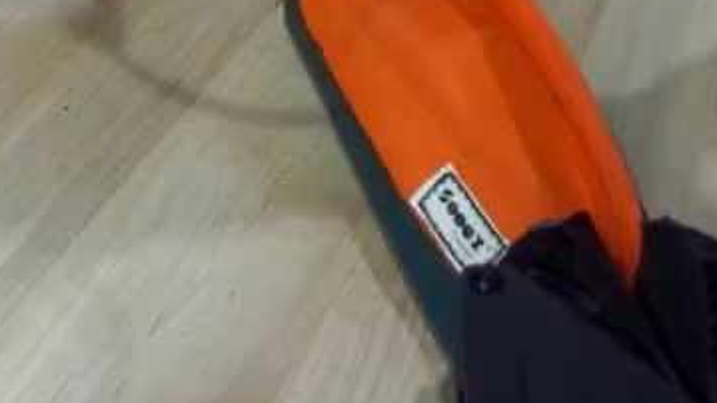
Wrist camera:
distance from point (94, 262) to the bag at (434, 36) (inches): 5.6
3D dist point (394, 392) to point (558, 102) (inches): 4.3
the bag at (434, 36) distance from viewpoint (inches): 8.3
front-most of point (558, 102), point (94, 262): point (558, 102)
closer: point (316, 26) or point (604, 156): point (604, 156)
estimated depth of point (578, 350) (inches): 4.7
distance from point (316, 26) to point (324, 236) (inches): 3.0
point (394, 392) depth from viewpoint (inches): 9.4
